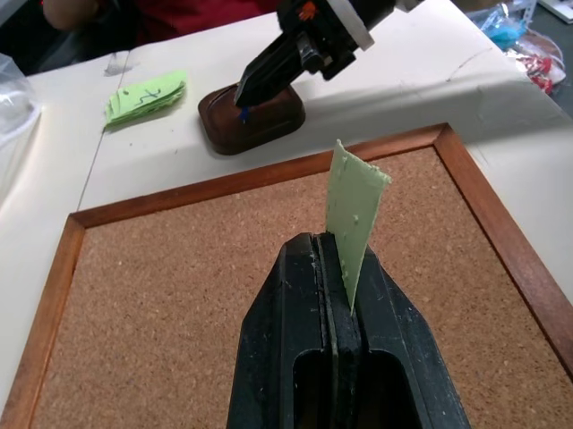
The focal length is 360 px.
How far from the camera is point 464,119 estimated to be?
277mm

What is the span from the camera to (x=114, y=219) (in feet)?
0.894

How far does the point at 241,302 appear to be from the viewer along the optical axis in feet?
0.690

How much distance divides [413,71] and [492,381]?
0.896 feet

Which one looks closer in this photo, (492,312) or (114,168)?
(492,312)

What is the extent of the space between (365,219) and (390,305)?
0.055 feet

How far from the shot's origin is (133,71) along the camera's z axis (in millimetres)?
440

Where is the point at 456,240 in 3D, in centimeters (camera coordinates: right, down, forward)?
(10.0, 1.5, 20.7)

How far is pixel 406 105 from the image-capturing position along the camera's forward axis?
30.0cm

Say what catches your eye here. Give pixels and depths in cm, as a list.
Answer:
- green note (351,207): 7.4 cm

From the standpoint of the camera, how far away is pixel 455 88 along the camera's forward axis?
30.5cm

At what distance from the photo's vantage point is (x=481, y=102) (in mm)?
288

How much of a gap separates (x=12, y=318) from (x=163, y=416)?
141mm

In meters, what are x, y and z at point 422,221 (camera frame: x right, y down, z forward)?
(0.085, 0.003, 0.220)

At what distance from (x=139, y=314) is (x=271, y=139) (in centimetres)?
16.9

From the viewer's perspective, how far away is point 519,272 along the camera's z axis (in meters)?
0.188

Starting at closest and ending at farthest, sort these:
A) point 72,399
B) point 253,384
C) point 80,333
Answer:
point 253,384 → point 72,399 → point 80,333
